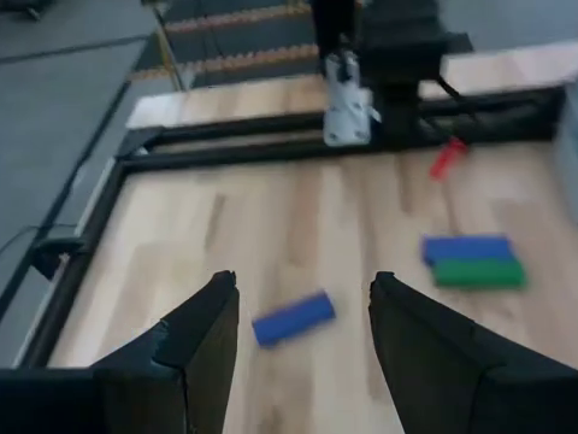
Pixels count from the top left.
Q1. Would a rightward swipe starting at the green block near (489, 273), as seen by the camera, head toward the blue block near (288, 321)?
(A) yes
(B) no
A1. B

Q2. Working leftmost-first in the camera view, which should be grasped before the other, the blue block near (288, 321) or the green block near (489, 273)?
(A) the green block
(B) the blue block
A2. B

